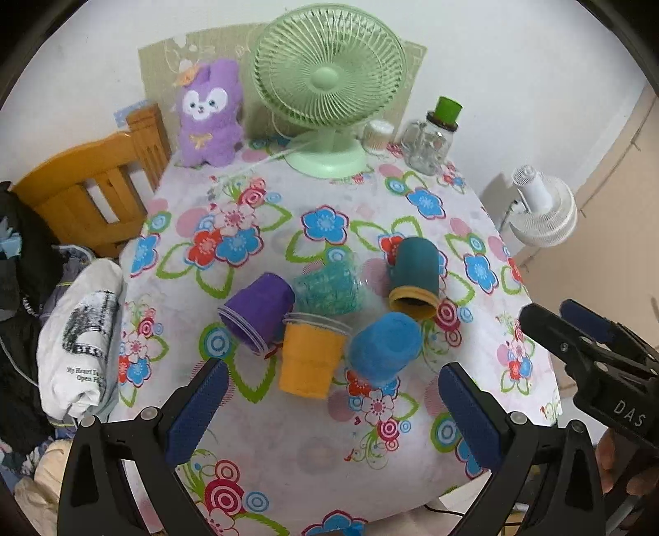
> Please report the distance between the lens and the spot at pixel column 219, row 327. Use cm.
29.6
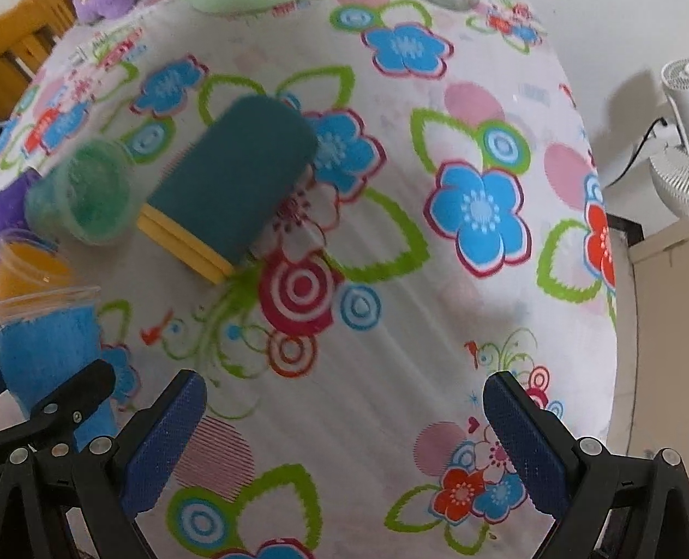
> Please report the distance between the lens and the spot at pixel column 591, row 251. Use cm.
20.8
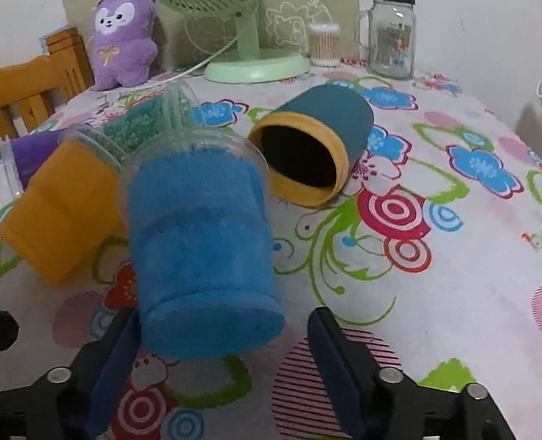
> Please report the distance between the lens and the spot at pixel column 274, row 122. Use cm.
17.8
